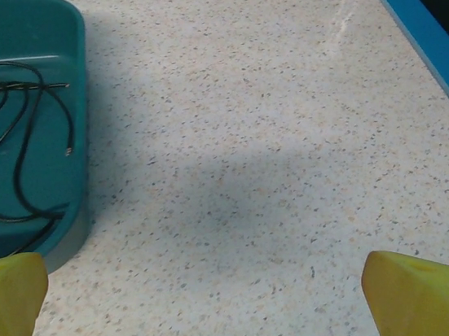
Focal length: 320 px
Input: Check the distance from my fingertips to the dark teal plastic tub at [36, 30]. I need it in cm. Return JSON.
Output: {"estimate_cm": 29.9}
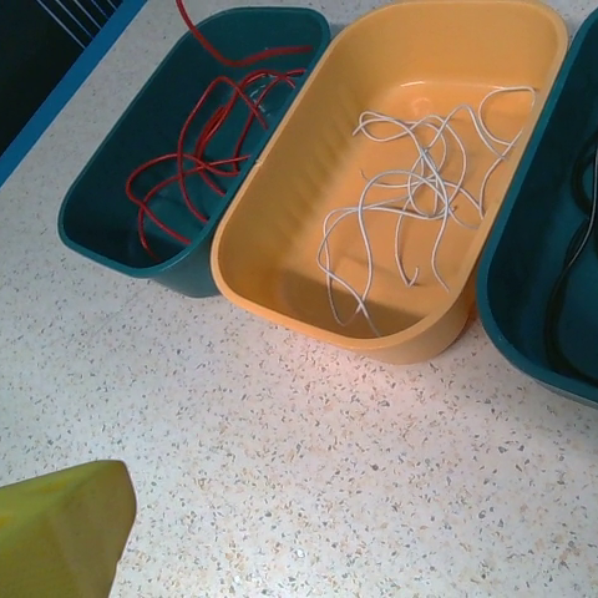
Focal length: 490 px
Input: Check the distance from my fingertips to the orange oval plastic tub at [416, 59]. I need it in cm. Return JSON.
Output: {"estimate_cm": 34.8}
